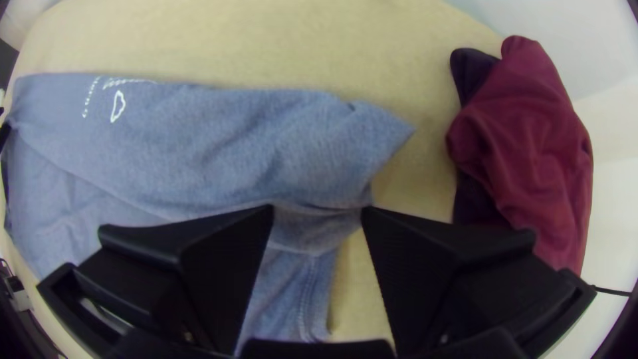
more remote of point [508, 187] and point [153, 34] = point [153, 34]
point [329, 70] depth value = 6.1 in
point [292, 88] depth value = 5.9 in
point [140, 207] distance to camera = 4.6 in
point [249, 100] distance from point [292, 88] = 1.4 in
depth of point [288, 243] = 4.8 in
depth at point [249, 100] = 4.9 in
